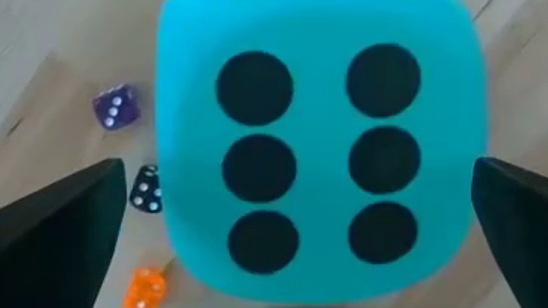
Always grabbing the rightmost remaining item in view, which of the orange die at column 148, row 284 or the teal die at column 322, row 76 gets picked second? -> the orange die
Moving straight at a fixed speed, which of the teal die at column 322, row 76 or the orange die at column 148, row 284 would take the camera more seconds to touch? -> the orange die
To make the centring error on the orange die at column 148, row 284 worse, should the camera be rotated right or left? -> right
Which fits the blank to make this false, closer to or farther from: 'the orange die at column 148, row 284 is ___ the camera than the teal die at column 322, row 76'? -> closer to
